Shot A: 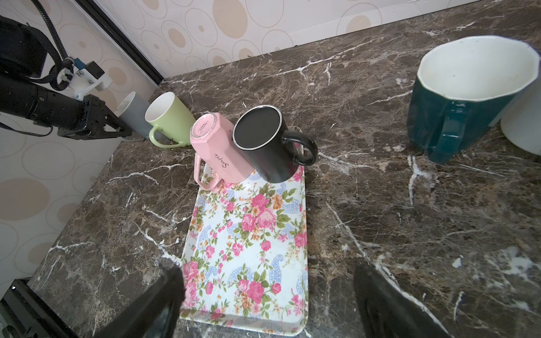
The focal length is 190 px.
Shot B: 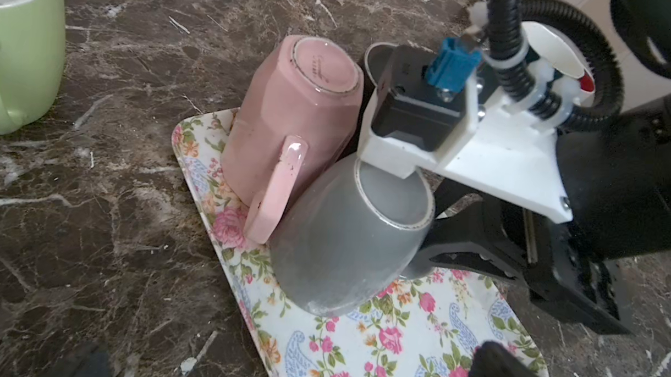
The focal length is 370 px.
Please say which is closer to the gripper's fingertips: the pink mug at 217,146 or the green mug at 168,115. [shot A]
The pink mug.

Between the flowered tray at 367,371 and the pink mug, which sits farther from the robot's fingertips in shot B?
The flowered tray.

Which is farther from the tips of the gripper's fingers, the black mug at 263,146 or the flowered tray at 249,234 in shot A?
The flowered tray.

